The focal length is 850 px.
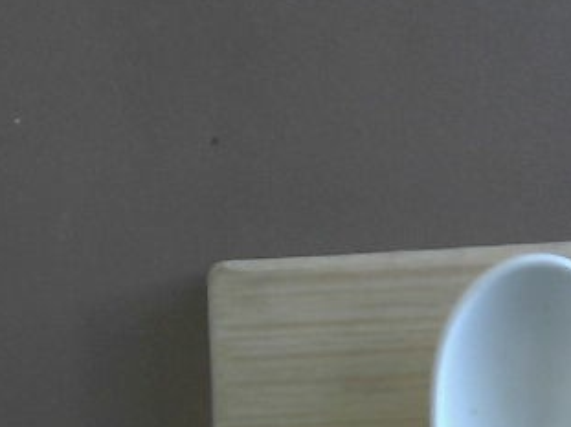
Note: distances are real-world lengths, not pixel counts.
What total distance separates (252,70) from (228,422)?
8.1cm

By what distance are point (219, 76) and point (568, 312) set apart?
0.10m

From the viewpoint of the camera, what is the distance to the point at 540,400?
155 millimetres

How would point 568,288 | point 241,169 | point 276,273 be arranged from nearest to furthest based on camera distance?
point 568,288 < point 276,273 < point 241,169

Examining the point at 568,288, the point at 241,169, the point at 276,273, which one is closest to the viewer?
the point at 568,288

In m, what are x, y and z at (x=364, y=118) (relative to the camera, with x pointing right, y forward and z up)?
(0.018, 0.196, 0.022)

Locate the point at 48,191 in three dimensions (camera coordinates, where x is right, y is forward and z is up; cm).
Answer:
(-5.6, 21.5, 0.5)

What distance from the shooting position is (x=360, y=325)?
0.17 meters

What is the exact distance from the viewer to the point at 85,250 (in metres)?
0.21

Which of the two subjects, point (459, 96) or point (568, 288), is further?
point (459, 96)

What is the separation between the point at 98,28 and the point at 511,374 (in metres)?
0.13

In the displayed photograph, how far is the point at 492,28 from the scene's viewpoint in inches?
7.48

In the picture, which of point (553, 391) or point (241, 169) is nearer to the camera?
point (553, 391)

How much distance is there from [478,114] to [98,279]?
98mm

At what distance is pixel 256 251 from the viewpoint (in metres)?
0.20

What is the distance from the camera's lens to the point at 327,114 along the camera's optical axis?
198 millimetres

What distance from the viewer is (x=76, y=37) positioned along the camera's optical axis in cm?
21.5

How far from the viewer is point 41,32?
0.714 ft

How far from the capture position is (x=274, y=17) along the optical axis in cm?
20.3

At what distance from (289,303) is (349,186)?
1.31 inches

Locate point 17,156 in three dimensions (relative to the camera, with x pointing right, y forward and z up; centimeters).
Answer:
(-6.4, 21.7, 1.4)

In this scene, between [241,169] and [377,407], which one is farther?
[241,169]

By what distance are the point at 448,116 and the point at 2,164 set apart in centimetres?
10.9
